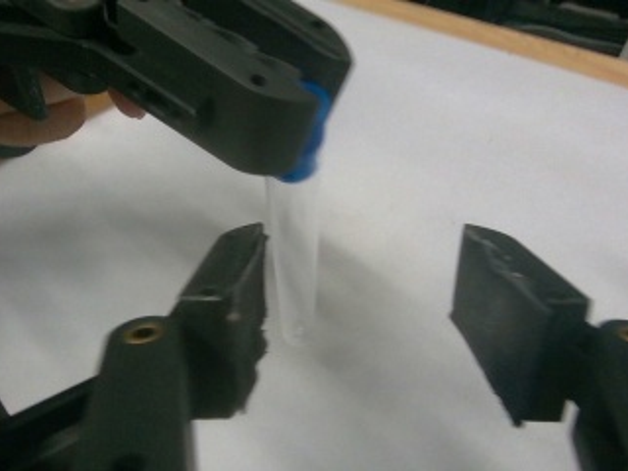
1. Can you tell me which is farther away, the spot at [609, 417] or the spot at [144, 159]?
spot at [144, 159]
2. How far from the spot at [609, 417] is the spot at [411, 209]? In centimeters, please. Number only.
24.4
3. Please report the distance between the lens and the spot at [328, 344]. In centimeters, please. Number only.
23.3
